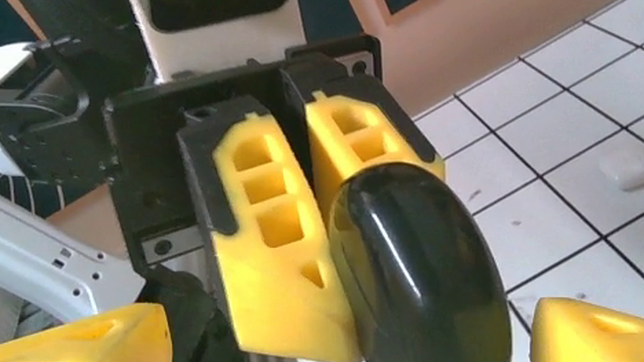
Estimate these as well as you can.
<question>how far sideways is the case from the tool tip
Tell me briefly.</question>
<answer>Roughly 0.5in right.</answer>
